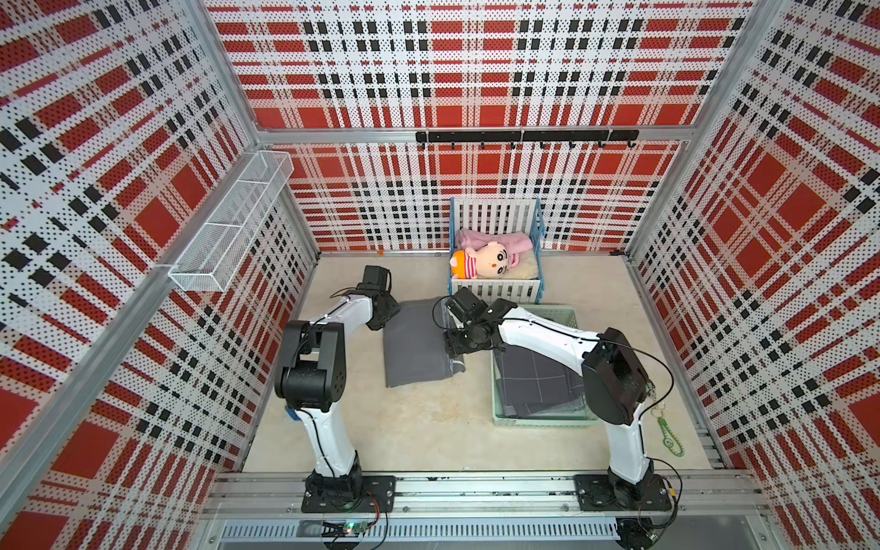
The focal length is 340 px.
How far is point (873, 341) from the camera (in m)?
0.545
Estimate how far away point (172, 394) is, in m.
0.658
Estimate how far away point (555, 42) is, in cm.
76.5
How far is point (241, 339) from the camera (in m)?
0.872
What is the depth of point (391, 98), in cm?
85.8
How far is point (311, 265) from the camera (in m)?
1.267
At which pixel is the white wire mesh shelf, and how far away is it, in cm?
(210, 261), 69.9 cm
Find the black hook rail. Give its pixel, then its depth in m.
(602, 136), 0.910 m
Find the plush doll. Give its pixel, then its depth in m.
(491, 260), 1.013 m
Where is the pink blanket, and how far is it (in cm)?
(465, 239), 108.3 cm
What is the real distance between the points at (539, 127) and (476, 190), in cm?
27.1
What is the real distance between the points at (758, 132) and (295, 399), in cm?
108.7
